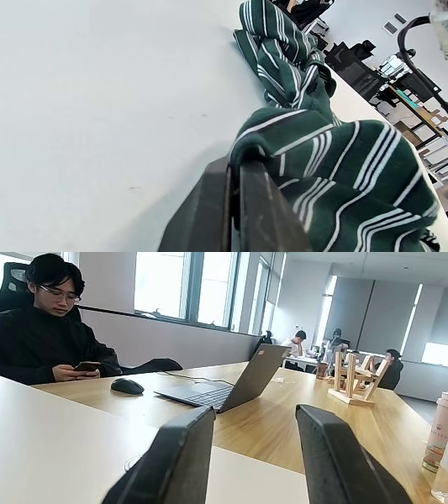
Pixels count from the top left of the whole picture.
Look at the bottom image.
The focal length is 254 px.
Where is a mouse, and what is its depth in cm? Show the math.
Position in the image: (127, 387)
Edges: (113, 383), (143, 390)
Size in pixels = √((143 - 113)² + (390 - 383)²) = 31 px
Actual size ≈ 9.1 cm
Depth = focal length × actual size / size in pixels = 254 × 9.1 / 31 = 74.6 cm
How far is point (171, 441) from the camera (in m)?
0.07
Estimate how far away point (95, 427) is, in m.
0.43
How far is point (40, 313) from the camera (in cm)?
99.5
